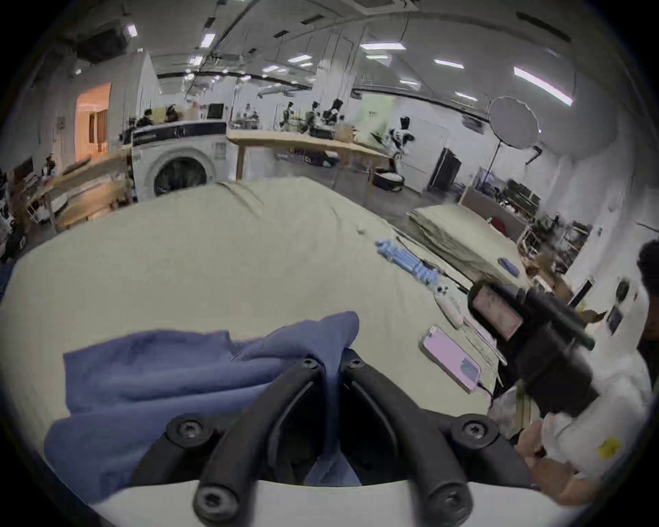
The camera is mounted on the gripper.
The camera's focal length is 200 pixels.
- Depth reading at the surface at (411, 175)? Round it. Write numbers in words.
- thirteen feet
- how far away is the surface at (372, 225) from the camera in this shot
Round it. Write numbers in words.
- two feet
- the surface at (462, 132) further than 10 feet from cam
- yes
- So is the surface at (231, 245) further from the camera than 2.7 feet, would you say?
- no
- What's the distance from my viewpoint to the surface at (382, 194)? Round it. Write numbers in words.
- eleven feet
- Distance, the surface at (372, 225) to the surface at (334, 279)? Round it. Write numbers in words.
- one foot
